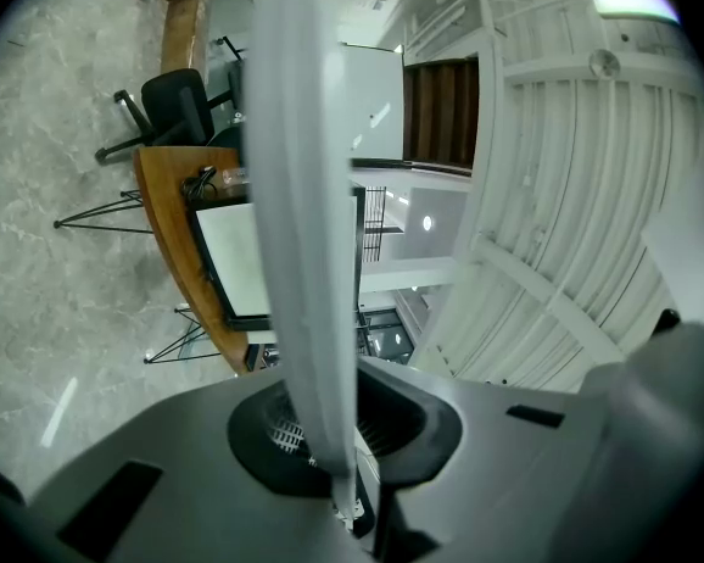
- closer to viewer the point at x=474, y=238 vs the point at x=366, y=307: point at x=474, y=238
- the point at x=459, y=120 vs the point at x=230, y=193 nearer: point at x=230, y=193
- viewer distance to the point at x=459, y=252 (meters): 1.74
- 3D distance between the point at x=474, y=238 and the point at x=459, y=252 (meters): 0.23
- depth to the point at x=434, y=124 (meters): 1.48
